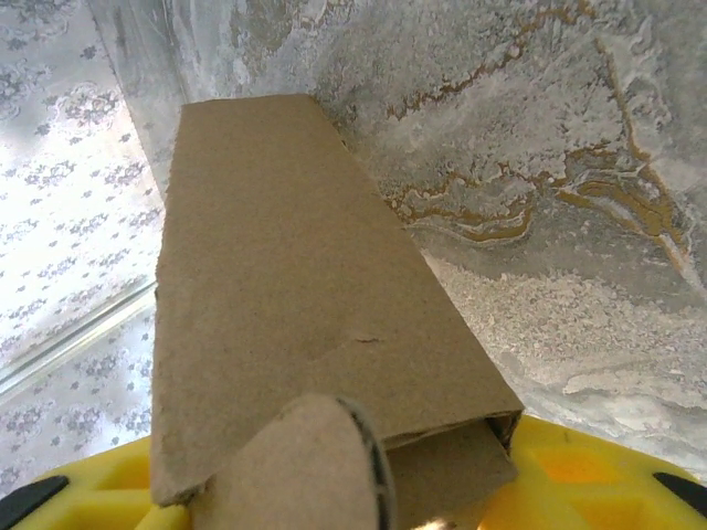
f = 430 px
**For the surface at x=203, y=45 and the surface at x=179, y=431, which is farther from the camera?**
the surface at x=203, y=45

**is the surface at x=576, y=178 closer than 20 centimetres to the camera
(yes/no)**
yes

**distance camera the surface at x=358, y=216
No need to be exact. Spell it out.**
ten centimetres

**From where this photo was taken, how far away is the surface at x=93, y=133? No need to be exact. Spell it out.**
forty-four centimetres

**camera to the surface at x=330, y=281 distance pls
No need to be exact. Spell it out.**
eight centimetres

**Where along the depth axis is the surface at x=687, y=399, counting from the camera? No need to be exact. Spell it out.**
thirteen centimetres

